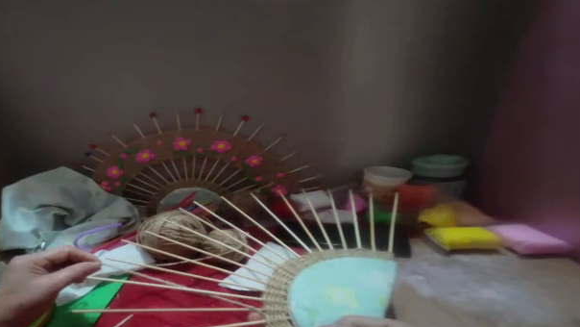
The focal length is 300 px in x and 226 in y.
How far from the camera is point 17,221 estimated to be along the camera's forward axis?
33.7 cm

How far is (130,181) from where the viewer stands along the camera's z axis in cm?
48.6

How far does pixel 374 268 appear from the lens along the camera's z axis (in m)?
0.296

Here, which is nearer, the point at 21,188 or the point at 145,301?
the point at 145,301

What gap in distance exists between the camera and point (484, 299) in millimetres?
349

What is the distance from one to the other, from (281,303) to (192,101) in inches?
15.87

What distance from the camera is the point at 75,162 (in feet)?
1.483

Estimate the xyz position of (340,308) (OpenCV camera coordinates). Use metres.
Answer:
(0.040, 0.149, 0.243)

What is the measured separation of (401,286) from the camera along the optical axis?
1.169ft

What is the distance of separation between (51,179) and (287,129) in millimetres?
403

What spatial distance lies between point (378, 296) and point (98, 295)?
296 mm

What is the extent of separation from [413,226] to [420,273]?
0.113m

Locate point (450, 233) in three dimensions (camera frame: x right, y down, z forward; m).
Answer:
(0.189, 0.119, 0.455)

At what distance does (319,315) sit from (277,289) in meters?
0.042

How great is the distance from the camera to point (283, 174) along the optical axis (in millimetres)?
557

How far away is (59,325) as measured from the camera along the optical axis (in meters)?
0.235

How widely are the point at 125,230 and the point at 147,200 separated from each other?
99 mm

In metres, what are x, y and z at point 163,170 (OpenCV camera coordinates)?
(-0.209, 0.010, 0.494)

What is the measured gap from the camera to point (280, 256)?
411 millimetres
